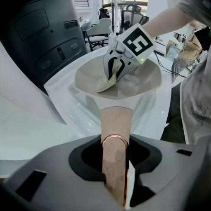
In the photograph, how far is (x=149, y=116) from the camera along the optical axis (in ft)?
0.475

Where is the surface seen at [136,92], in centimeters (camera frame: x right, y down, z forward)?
(11.8, -5.1, 21.9)

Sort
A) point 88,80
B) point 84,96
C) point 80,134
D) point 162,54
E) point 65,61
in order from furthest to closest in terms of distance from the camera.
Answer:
point 162,54 → point 65,61 → point 88,80 → point 84,96 → point 80,134

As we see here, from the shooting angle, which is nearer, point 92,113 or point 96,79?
point 92,113

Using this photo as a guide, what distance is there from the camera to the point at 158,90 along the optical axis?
17.6 cm

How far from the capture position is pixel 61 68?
33.9 cm

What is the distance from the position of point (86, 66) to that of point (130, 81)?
0.208 m

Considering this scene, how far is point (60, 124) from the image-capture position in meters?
0.200

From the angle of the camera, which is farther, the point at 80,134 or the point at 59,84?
the point at 59,84

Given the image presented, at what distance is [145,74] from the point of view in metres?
0.210

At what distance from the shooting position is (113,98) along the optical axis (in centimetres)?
23.0

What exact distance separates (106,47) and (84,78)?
1.018 feet

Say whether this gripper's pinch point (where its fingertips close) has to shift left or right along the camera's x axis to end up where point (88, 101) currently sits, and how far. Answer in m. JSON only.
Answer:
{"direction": "left", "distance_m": 0.077}

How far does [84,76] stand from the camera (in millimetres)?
245

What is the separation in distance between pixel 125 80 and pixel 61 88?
0.270 metres

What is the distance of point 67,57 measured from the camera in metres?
0.336

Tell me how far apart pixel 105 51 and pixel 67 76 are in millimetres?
289

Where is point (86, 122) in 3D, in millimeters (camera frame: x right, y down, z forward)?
(-52, 46, 168)

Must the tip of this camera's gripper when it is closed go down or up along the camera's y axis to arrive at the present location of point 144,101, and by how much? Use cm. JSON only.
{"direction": "up", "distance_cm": 6.4}

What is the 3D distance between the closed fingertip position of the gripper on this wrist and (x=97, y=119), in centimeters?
7.8

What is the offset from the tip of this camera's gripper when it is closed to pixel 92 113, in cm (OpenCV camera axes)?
(-6.2, -2.8, 7.0)

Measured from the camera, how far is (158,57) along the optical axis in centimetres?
30.1

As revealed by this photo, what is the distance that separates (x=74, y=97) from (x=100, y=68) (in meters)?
0.189

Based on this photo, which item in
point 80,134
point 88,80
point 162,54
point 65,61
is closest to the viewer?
point 80,134

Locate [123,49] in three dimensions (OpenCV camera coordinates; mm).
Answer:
(41, -142, 119)

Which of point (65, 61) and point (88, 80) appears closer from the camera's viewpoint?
point (88, 80)

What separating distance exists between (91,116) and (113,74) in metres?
0.169
